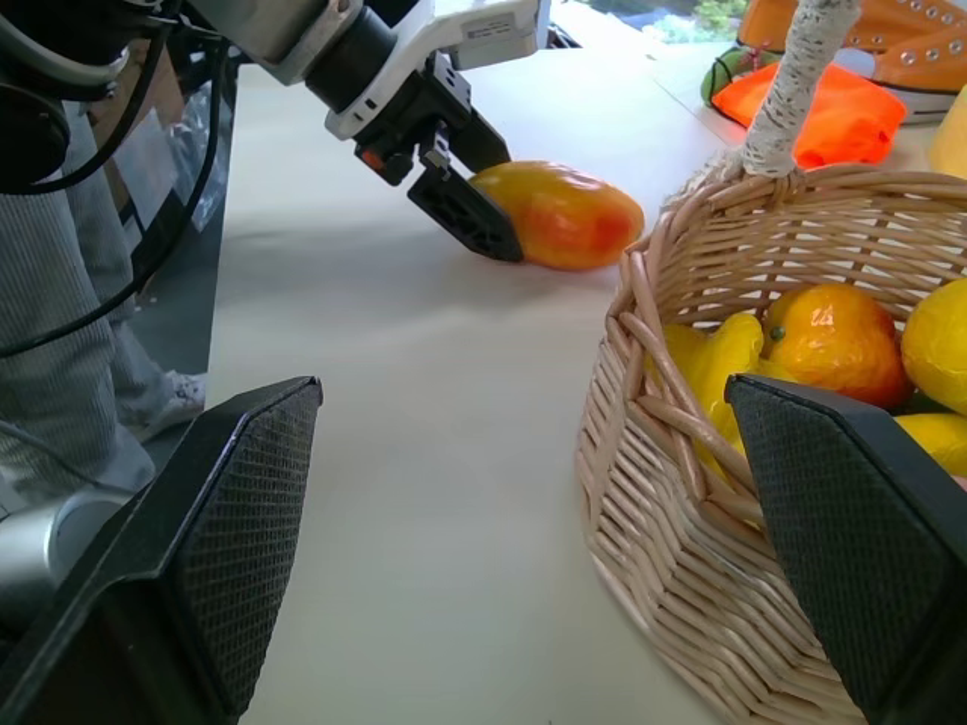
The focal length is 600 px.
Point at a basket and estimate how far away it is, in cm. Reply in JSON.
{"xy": [760, 227], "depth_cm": 24.6}
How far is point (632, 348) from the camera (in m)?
0.170
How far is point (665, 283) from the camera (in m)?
0.234
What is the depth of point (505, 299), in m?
0.331
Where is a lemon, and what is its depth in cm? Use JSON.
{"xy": [934, 336], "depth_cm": 22.4}
